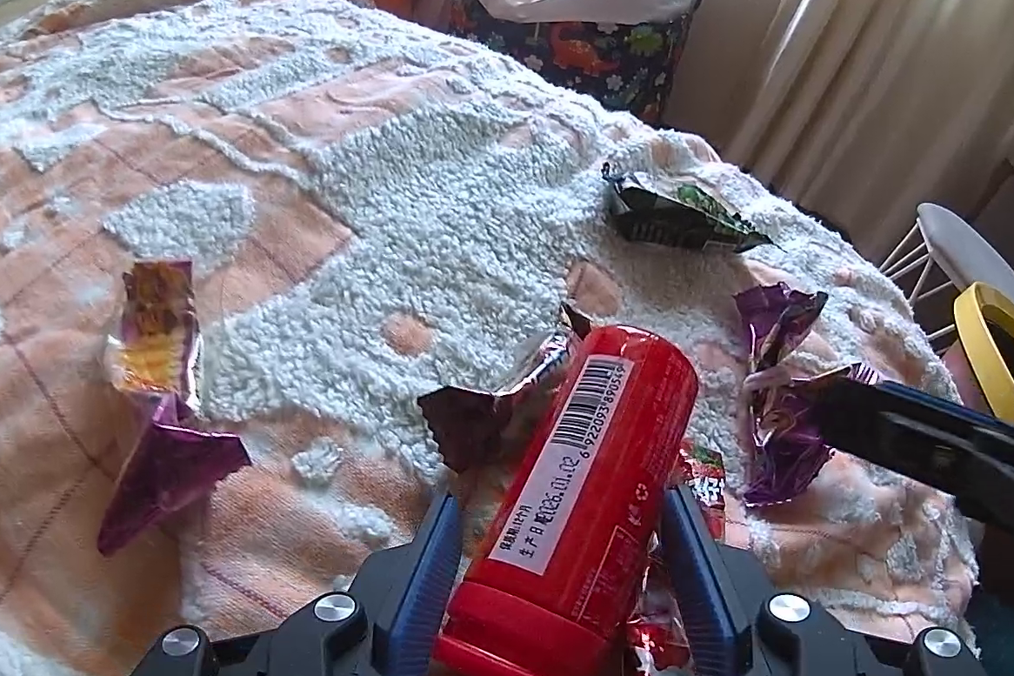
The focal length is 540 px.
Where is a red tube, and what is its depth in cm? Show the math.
Position in the image: (583, 498)
Edges: (513, 483), (647, 545)
Size in the image = sqrt((647 - 513)**2 + (545 - 483)**2) = 148 px
True size ~ 3.1 cm
Depth = focal length * true size / size in the image = 540 * 3.1 / 148 = 11.3 cm
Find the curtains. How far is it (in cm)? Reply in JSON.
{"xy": [887, 2], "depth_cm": 77.5}
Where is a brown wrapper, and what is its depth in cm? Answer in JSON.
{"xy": [487, 411], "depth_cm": 12.4}
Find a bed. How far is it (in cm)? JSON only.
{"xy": [122, 193], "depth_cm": 13.8}
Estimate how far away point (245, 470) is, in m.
0.103
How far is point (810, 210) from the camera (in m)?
1.246
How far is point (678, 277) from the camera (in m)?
0.206
